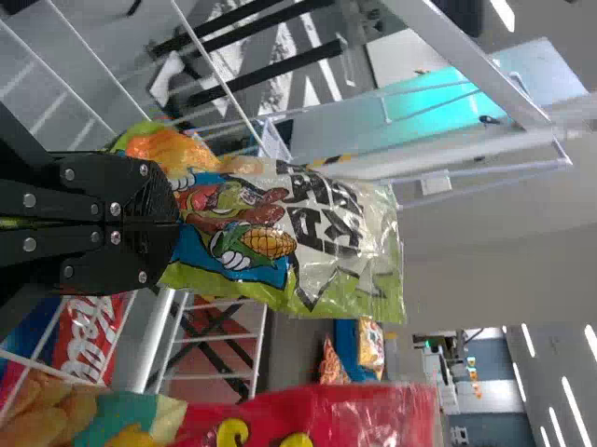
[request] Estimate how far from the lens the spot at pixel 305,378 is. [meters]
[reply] 0.932 m
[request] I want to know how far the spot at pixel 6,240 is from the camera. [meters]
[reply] 0.089 m
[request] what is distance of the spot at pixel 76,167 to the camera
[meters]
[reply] 0.111 m
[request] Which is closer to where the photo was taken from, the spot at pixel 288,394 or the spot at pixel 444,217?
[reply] The spot at pixel 288,394
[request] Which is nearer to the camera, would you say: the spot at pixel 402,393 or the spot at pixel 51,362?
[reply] The spot at pixel 402,393
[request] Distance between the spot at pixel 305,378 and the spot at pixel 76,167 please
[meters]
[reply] 0.924 m
